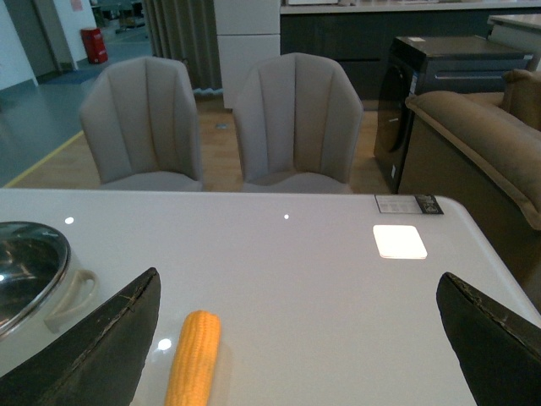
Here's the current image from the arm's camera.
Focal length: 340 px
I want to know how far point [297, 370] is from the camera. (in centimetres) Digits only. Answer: 43.4
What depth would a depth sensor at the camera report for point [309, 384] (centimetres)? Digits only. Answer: 42.0
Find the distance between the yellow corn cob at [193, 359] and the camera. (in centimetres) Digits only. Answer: 38.8
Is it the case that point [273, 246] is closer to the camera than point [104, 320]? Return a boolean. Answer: False
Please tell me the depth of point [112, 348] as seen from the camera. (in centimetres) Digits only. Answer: 7.4
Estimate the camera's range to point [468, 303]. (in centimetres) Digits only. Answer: 8.6
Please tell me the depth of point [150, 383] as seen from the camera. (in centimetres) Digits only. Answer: 41.2
